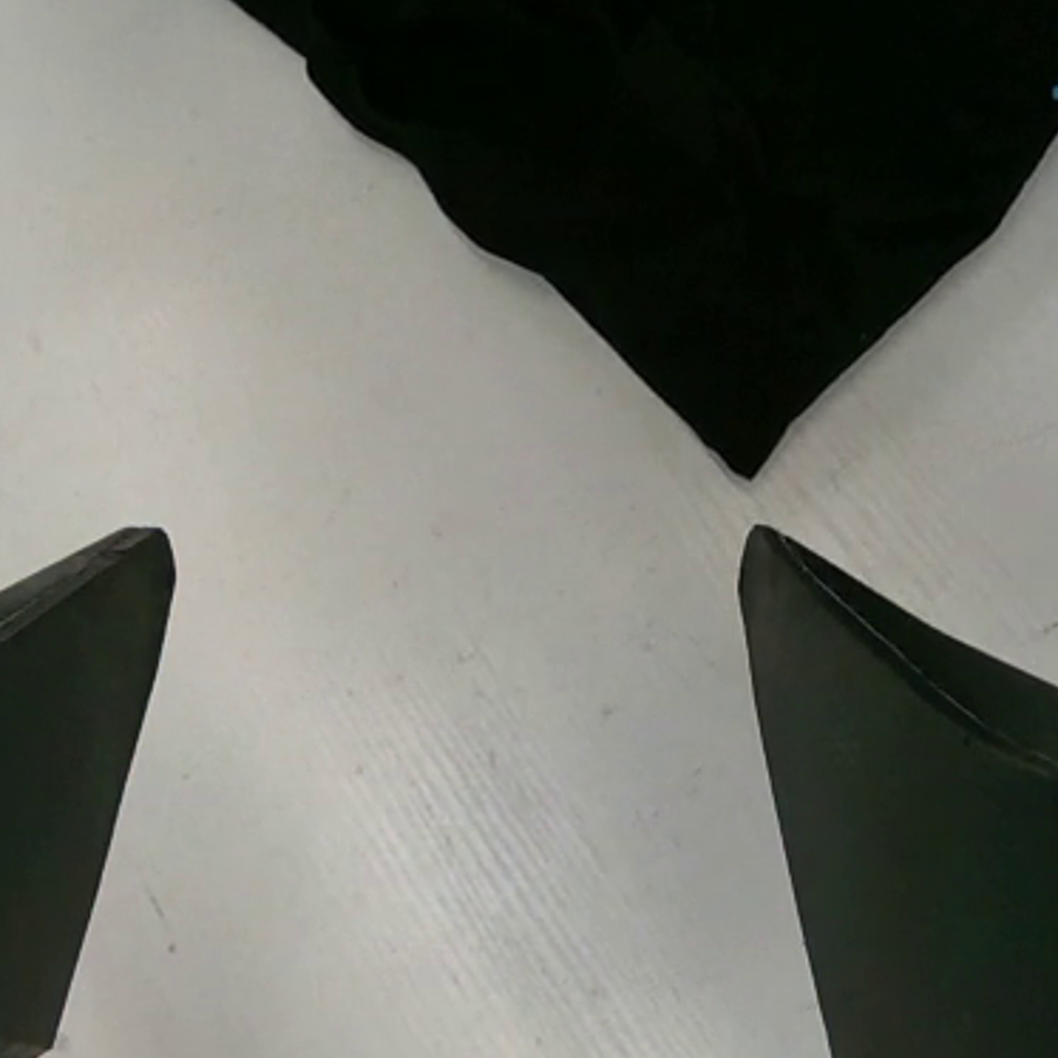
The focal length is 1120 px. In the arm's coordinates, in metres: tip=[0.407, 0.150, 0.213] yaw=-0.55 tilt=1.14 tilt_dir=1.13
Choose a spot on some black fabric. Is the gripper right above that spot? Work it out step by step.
Black fabric: at (843, 29)
Spot straight below the gripper: (624, 641)
Error right in the image ≈ 0.072 m
Error up in the image ≈ 0.175 m
Image right, in the arm's axes = (cos(yaw), sin(yaw)) = (cos(-0.55), sin(-0.55)) = (0.853, -0.523)
Image up, in the arm's axes = (-sin(yaw), cos(yaw)) = (0.523, 0.853)
Move = error right × image right + error up × image up = 0.072 × (0.853, -0.523) + 0.175 × (0.523, 0.853) = (0.153, 0.112) m
New position = tip + move = (0.407, 0.150) + (0.153, 0.112) = (0.560, 0.262) m
Length of the move = √(0.153² + 0.112²) = 0.190 m
Lined up (within 0.02 m)? 0.190 ≥ 0.02, so no
